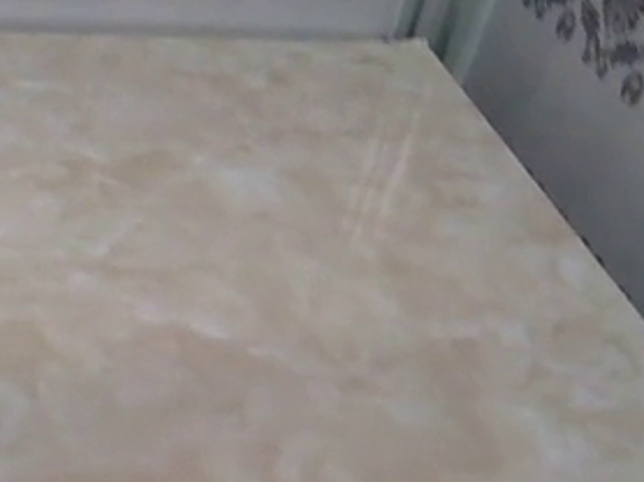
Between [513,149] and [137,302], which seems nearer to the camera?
[137,302]

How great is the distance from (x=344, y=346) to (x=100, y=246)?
0.099 m

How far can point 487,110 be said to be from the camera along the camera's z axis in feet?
1.787

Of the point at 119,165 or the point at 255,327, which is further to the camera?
the point at 119,165

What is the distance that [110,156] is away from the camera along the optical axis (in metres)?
0.390

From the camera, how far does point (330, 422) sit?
0.981ft

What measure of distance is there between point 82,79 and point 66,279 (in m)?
0.143

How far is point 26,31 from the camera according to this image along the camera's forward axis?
47.8 centimetres

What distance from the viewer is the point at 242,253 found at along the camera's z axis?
1.177 ft

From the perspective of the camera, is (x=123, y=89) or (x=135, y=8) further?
(x=135, y=8)

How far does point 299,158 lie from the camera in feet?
1.388

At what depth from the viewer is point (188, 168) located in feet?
1.301

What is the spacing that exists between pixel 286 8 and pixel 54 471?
1.153ft

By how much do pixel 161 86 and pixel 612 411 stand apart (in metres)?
0.251

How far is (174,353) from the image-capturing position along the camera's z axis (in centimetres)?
30.7

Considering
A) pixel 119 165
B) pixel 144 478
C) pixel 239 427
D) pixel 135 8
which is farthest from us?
pixel 135 8

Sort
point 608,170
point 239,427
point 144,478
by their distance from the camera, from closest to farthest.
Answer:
point 144,478 < point 239,427 < point 608,170

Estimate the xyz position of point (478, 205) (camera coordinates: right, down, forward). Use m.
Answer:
(0.068, -0.015, 0.425)

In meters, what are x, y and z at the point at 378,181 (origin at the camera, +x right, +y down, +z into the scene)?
(0.024, -0.025, 0.423)

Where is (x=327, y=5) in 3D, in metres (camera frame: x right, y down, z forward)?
(0.001, -0.133, 0.551)

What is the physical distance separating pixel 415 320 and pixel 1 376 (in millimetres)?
155

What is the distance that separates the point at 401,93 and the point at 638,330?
0.591ft

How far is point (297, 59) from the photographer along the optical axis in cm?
49.8
